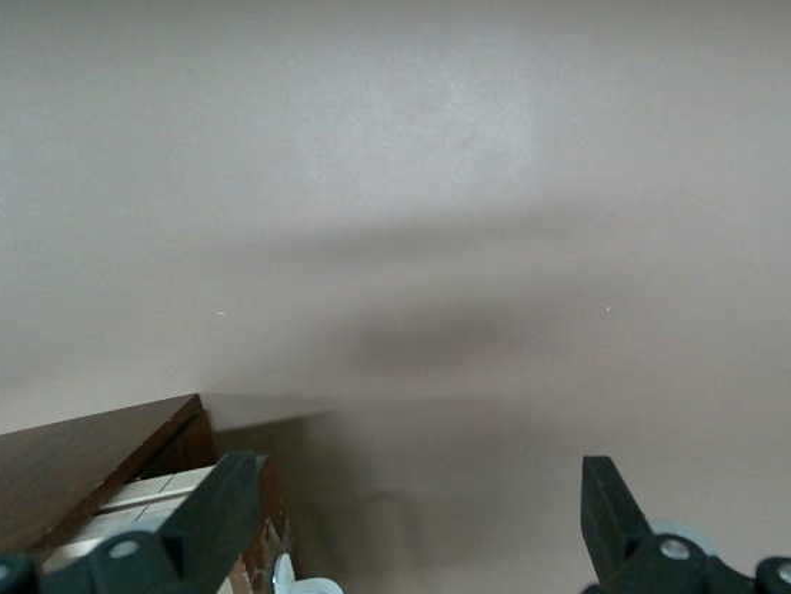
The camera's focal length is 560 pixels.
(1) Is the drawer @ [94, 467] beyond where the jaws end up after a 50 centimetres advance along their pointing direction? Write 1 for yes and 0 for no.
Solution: 0
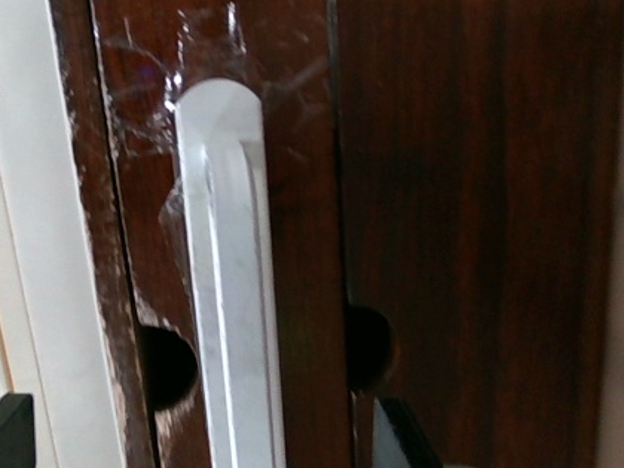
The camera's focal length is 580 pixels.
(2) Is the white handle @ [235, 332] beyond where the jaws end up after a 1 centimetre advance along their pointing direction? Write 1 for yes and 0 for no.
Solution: 1
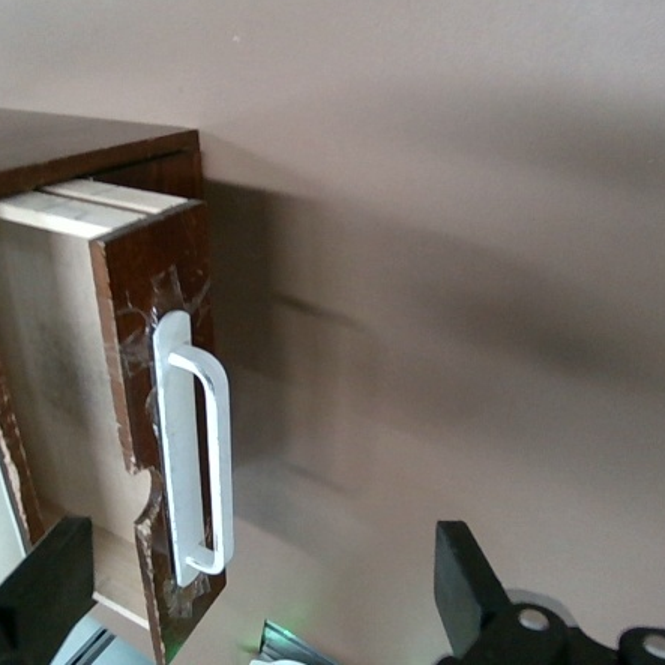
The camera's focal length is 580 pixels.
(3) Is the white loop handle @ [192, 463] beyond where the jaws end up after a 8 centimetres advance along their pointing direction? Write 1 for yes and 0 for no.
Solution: 1
